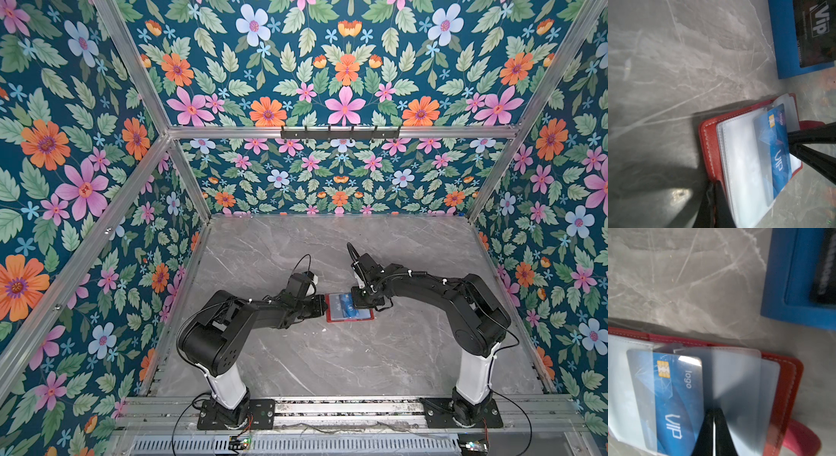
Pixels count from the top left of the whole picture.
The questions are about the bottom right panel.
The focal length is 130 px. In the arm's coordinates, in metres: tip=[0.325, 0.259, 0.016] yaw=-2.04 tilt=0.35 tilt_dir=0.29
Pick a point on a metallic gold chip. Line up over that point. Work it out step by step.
Metallic gold chip: pixel (663, 369)
Going straight down, the gripper lands at: (711, 410)
Gap right in the picture ≈ -0.031 m
Gap up in the picture ≈ 0.033 m
Picture right, in the arm's axes = (cos(yaw), sin(yaw)) = (cos(-2.04), sin(-2.04)) = (-0.452, -0.892)
Picture up, in the arm's axes = (-sin(yaw), cos(yaw)) = (0.892, -0.452)
Move = gap right * picture right + gap up * picture up = -0.031 * (-0.452, -0.892) + 0.033 * (0.892, -0.452) = (0.043, 0.013) m
Goal = tip + move = (0.325, 0.259) + (0.043, 0.013) = (0.368, 0.272) m
Distance to move = sqrt(0.043^2 + 0.013^2) = 0.045 m
Lined up before moving (within 0.02 m)? 0.045 >= 0.02, so no
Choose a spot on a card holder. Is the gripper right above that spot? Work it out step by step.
Card holder: pixel (789, 389)
Going straight down, the gripper lands at: (711, 410)
Gap right in the picture ≈ 0.049 m
Gap up in the picture ≈ 0.026 m
Picture right, in the arm's axes = (cos(yaw), sin(yaw)) = (cos(-2.04), sin(-2.04)) = (-0.452, -0.892)
Picture up, in the arm's axes = (-sin(yaw), cos(yaw)) = (0.892, -0.452)
Move = gap right * picture right + gap up * picture up = 0.049 * (-0.452, -0.892) + 0.026 * (0.892, -0.452) = (0.001, -0.055) m
Goal = tip + move = (0.325, 0.259) + (0.001, -0.055) = (0.326, 0.204) m
Distance to move = sqrt(0.001^2 + (-0.055)^2) = 0.055 m
Lined up (within 0.02 m)? 0.055 >= 0.02, so no
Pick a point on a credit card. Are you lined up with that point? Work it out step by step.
Credit card: pixel (679, 399)
Going straight down, the gripper lands at: (711, 410)
Gap right in the picture ≈ -0.021 m
Gap up in the picture ≈ 0.013 m
Picture right, in the arm's axes = (cos(yaw), sin(yaw)) = (cos(-2.04), sin(-2.04)) = (-0.452, -0.892)
Picture up, in the arm's axes = (-sin(yaw), cos(yaw)) = (0.892, -0.452)
Move = gap right * picture right + gap up * picture up = -0.021 * (-0.452, -0.892) + 0.013 * (0.892, -0.452) = (0.021, 0.013) m
Goal = tip + move = (0.325, 0.259) + (0.021, 0.013) = (0.346, 0.272) m
Distance to move = sqrt(0.021^2 + 0.013^2) = 0.025 m
Lined up (within 0.02 m)? 0.025 >= 0.02, so no
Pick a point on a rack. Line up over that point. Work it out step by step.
Rack: pixel (778, 288)
Going straight down, the gripper lands at: (711, 410)
Gap right in the picture ≈ 0.034 m
Gap up in the picture ≈ 0.079 m
Picture right, in the arm's axes = (cos(yaw), sin(yaw)) = (cos(-2.04), sin(-2.04)) = (-0.452, -0.892)
Picture up, in the arm's axes = (-sin(yaw), cos(yaw)) = (0.892, -0.452)
Move = gap right * picture right + gap up * picture up = 0.034 * (-0.452, -0.892) + 0.079 * (0.892, -0.452) = (0.055, -0.066) m
Goal = tip + move = (0.325, 0.259) + (0.055, -0.066) = (0.380, 0.193) m
Distance to move = sqrt(0.055^2 + (-0.066)^2) = 0.086 m
Lined up before moving (within 0.02 m)? 0.086 >= 0.02, so no
